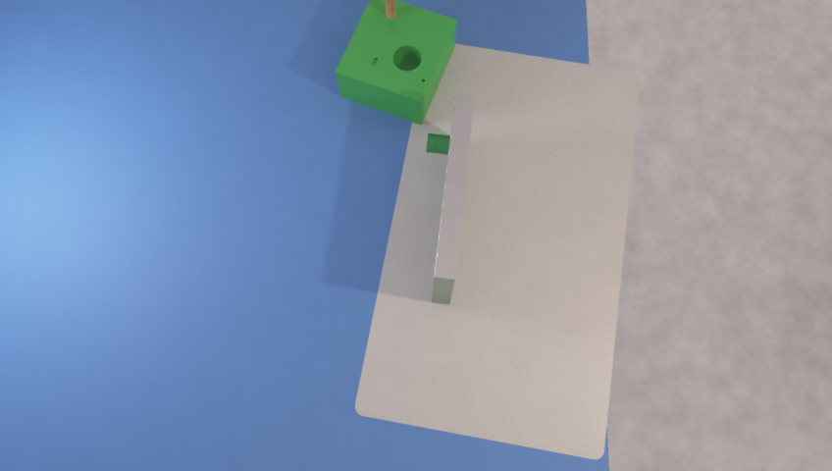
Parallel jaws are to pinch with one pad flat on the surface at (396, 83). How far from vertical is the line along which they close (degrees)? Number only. 0
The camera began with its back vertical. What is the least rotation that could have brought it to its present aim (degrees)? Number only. 73
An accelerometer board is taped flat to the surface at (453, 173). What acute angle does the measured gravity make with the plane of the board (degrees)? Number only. 90
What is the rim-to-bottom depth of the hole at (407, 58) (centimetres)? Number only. 2.6
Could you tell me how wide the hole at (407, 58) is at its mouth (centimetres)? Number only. 3.5
